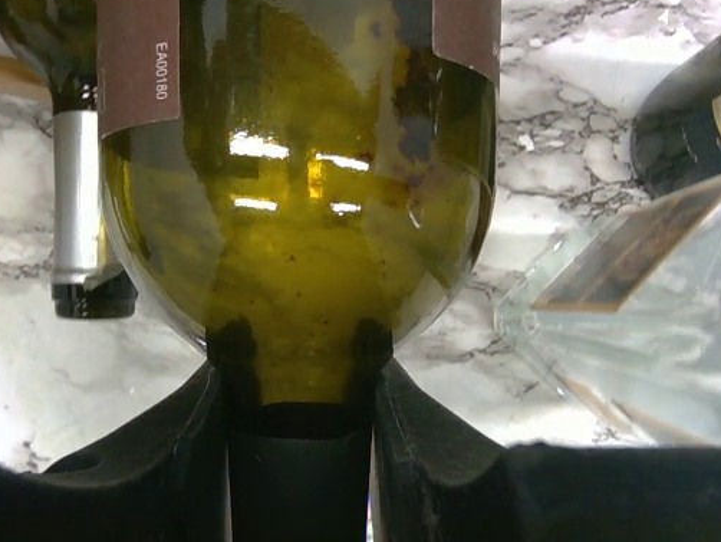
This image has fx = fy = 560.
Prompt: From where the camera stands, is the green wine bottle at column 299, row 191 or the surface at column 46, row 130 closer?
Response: The green wine bottle at column 299, row 191

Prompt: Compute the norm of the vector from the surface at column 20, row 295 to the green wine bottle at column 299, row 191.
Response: 23.4 cm

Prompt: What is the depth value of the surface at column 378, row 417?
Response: 10.8 cm

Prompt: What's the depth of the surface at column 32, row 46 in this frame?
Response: 18.3 cm

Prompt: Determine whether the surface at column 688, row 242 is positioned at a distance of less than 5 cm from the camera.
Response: No

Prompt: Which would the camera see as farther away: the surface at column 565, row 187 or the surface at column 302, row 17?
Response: The surface at column 565, row 187

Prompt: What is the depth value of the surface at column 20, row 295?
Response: 26.5 cm

